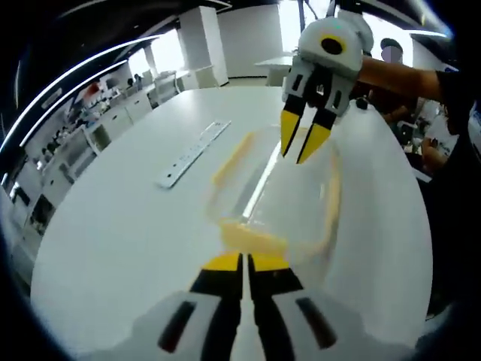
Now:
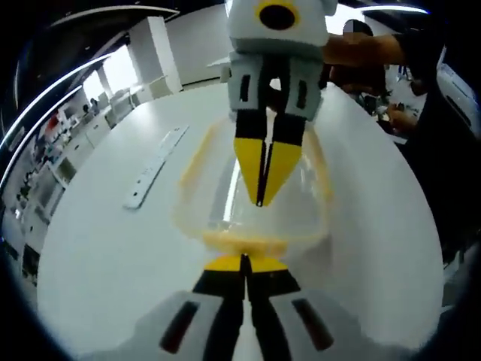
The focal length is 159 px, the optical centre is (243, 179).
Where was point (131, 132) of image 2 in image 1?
[172, 115]
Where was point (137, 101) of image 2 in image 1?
[181, 86]
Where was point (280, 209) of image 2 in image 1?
[295, 219]
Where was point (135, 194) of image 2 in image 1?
[169, 175]
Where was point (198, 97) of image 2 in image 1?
[242, 96]
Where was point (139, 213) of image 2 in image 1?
[169, 194]
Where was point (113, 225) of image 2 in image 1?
[142, 198]
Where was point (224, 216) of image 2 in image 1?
[244, 212]
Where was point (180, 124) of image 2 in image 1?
[222, 120]
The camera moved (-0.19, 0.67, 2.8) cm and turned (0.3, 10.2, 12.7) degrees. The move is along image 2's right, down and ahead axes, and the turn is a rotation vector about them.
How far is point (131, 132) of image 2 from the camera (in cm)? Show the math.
Match in image 1: (172, 115)
Lens distortion: too large to triangulate
Depth ≈ 50.3 cm
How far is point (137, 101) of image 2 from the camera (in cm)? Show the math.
Match in image 1: (181, 86)
Lens distortion: too large to triangulate
Depth ≈ 206.3 cm
